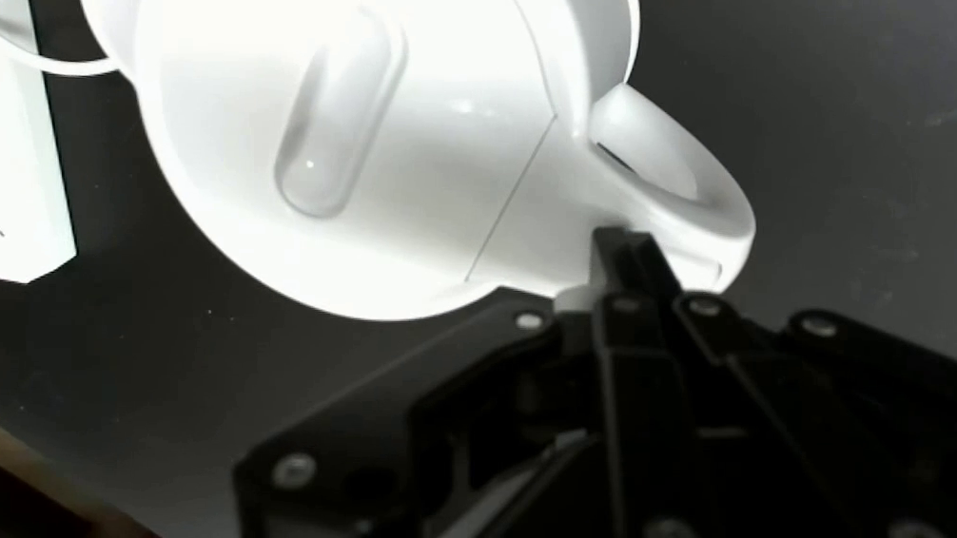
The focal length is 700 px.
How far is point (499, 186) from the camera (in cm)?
17.9
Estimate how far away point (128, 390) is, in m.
0.480
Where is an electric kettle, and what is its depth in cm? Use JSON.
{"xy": [368, 23], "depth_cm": 17.0}
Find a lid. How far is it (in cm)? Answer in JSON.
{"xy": [347, 111], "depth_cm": 17.6}
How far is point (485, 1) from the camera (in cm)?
16.5
